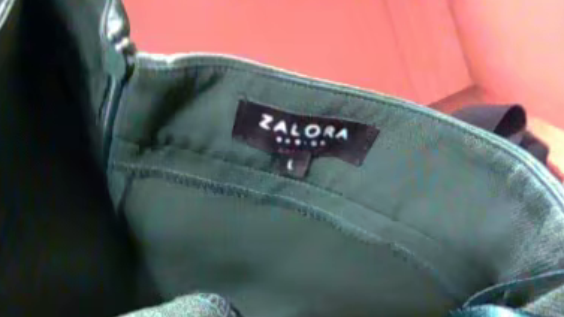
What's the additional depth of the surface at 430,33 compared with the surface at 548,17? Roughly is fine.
302 millimetres
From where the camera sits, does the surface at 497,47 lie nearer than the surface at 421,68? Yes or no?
yes
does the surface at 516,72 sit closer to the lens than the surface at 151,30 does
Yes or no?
yes
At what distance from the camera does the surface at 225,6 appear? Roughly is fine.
924 millimetres
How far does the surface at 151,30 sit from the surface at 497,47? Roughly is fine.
608 millimetres
